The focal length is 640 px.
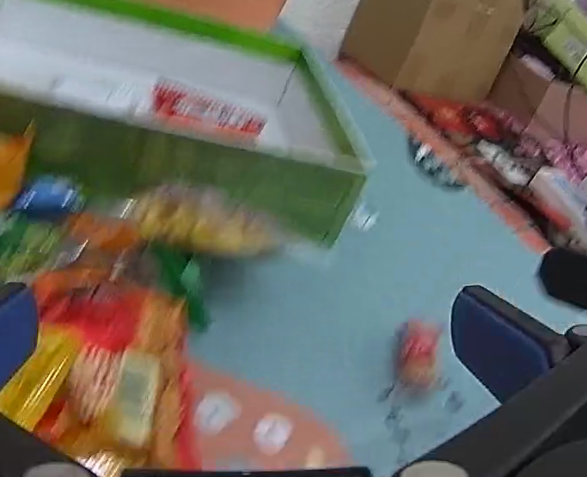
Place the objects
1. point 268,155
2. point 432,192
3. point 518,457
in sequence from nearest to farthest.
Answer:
point 518,457
point 268,155
point 432,192

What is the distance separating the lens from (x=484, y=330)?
118mm

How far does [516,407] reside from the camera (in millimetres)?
78

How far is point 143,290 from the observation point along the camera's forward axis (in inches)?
11.05

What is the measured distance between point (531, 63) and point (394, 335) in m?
0.83

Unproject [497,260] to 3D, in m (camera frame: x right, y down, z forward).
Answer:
(0.164, 0.021, 0.501)

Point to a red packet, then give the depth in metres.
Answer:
[209, 107], 0.464 metres

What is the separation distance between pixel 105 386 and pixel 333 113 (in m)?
0.28

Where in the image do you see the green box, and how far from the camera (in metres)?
(143,147), 0.346 metres

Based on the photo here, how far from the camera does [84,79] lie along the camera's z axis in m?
0.48

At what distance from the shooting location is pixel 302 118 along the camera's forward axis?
50.5 centimetres

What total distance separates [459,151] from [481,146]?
0.08 metres

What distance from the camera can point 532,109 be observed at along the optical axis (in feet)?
3.38

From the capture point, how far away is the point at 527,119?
1.04 meters

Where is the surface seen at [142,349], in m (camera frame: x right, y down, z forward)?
(-0.060, 0.046, 0.253)

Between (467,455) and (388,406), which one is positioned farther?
(388,406)

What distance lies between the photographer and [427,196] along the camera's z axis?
548 millimetres

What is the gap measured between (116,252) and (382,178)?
0.31 m

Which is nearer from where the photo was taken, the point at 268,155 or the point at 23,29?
the point at 268,155
